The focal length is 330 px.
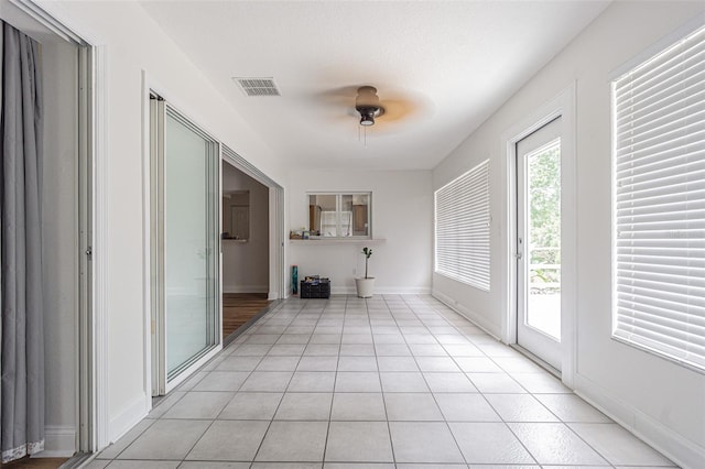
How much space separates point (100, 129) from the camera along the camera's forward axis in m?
1.67

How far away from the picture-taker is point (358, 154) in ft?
18.1

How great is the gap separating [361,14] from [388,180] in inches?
189

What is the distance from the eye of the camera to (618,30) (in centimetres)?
193

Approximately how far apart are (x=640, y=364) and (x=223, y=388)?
2623 millimetres

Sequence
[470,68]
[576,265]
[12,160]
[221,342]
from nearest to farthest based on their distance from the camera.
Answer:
[12,160], [576,265], [470,68], [221,342]

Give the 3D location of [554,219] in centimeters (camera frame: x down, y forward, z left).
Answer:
(-12, 271, -168)

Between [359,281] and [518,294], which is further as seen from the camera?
[359,281]

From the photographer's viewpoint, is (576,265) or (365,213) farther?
(365,213)

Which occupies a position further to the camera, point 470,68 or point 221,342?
point 221,342

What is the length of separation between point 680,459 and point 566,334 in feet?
2.94

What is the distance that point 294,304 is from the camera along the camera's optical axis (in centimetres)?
566

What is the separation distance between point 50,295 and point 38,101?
3.14 feet

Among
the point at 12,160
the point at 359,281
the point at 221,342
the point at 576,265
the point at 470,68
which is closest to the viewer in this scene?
the point at 12,160

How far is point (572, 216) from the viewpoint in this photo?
91.3 inches

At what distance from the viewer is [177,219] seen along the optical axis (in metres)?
2.49

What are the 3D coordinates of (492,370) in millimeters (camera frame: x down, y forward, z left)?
(1134, 2711, -1171)

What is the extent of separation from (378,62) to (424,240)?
182 inches

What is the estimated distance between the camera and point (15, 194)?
1470 mm

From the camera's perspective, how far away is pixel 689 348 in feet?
5.01

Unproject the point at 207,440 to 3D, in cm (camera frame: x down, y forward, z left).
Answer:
(112, 177, 79)

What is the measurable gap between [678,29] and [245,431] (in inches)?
120

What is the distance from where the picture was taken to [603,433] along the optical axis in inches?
71.1
